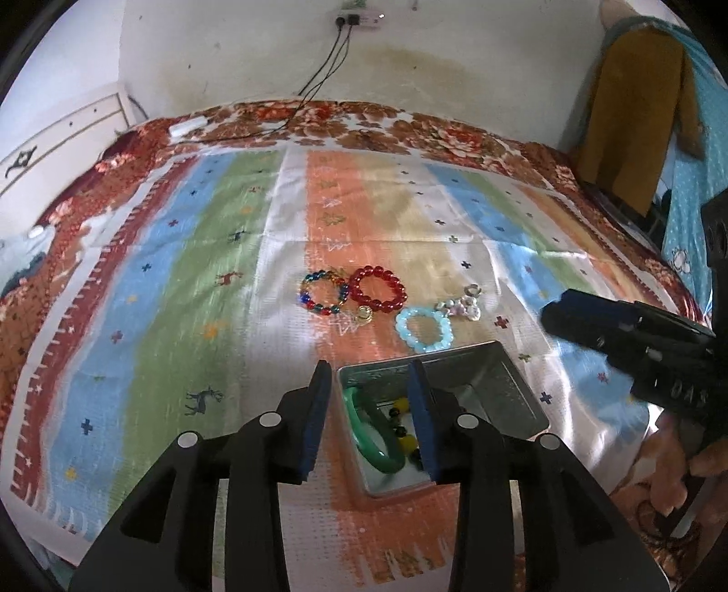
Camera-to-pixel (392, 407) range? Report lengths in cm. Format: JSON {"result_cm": 23.0}
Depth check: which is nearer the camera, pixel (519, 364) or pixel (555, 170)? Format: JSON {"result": "pixel (519, 364)"}
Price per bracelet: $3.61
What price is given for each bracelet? Each bracelet is priced at $3.61.
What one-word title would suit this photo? Bracelets
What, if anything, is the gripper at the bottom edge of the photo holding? Nothing
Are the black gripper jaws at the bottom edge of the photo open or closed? The gripper jaws are open.
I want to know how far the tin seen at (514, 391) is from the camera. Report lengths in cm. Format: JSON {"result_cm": 20.2}
